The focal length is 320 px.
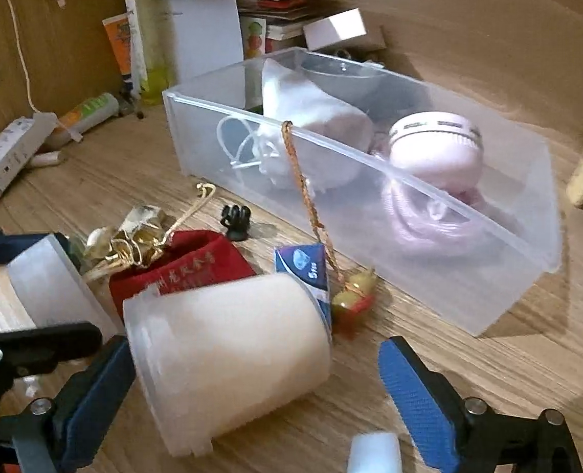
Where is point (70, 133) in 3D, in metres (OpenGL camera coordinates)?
(-0.262, 0.131, -0.299)

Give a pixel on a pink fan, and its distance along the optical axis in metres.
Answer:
[436,142], 0.148 metres

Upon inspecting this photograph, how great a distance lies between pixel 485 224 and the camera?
0.113 m

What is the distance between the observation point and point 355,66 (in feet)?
0.848

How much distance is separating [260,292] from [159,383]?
4.7cm

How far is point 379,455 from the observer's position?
0.102 meters

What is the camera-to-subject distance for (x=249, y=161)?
0.639 feet

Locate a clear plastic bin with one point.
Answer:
(493,273)

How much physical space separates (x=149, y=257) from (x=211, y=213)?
0.214 feet

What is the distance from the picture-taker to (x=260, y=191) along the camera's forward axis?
21.0cm

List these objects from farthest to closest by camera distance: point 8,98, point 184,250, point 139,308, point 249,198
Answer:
point 8,98
point 249,198
point 184,250
point 139,308

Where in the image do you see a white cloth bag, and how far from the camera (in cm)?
(309,119), 19.2 cm

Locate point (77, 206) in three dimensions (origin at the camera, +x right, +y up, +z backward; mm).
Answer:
(-182, 29, -226)

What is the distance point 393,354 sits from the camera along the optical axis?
102 millimetres

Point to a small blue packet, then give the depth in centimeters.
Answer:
(304,265), 16.2 centimeters

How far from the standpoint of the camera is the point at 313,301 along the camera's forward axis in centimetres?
11.3

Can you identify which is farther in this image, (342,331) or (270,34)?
(270,34)

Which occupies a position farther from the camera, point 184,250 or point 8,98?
point 8,98

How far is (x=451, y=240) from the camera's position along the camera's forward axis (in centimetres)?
13.1

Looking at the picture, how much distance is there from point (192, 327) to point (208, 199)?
15.3 centimetres

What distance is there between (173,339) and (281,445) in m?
0.075

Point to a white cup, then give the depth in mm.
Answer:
(227, 358), 89 mm
